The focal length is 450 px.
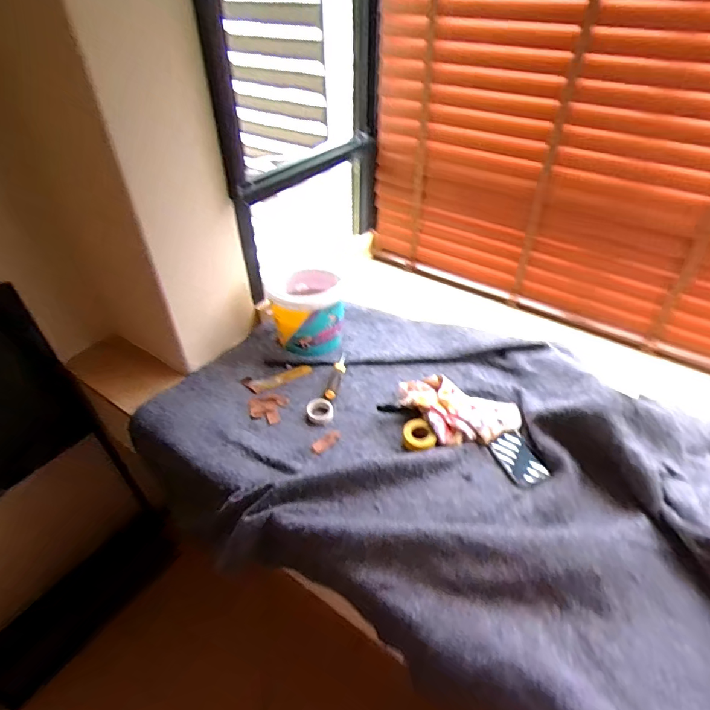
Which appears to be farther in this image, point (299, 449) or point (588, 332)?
point (588, 332)

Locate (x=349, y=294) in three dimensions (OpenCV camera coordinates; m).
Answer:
(-0.018, -0.184, 1.372)

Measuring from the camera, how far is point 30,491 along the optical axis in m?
1.151

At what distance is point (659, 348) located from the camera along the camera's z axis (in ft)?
3.900

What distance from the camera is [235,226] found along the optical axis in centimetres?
114.1

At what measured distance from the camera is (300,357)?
115.5 cm

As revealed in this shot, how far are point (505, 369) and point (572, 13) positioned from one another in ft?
2.528

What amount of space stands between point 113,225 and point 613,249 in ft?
4.120

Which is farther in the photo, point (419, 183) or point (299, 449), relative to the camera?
point (419, 183)

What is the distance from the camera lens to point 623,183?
1056 mm

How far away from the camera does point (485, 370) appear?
3.659ft

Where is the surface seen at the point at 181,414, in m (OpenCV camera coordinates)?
(-0.393, 0.135, 1.012)

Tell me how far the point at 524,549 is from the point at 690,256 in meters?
0.802

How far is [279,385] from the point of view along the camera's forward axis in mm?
1112

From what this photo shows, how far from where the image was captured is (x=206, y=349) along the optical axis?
120.6cm

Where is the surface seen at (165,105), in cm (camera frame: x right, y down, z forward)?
(-36.9, -48.5, 87.1)

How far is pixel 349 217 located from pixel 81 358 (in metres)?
0.944

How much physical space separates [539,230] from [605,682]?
100.1cm

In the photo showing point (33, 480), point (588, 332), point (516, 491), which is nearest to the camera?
point (516, 491)

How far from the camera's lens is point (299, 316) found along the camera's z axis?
1.134 meters

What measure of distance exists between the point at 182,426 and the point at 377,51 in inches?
46.16

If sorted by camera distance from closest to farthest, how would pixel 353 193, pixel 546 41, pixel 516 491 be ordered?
pixel 516 491, pixel 546 41, pixel 353 193

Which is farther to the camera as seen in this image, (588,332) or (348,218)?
(348,218)
